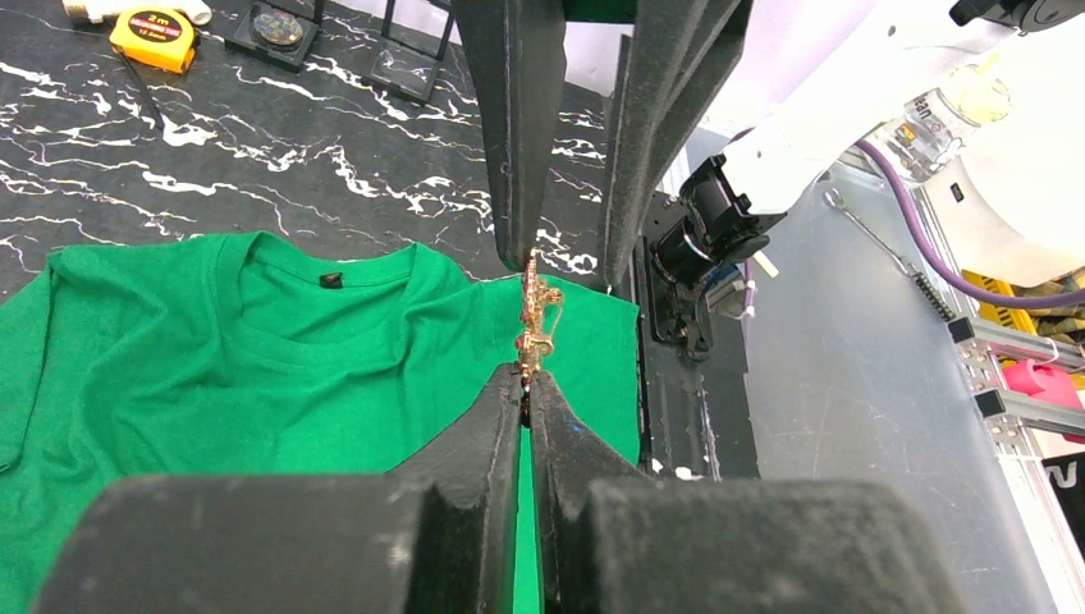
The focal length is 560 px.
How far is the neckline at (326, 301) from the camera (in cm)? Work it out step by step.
True size ≈ 14.0 cm
Edge pixels: (214, 293), (406, 308)
Size in the image = √((406 − 214)² + (308 − 293)²) = 193 px
Depth = focal length × true size ÷ size in the image = 560 × 14.0 ÷ 193 = 40.6 cm
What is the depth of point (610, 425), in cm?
48.6
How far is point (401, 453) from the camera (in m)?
0.412
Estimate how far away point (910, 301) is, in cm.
76.6
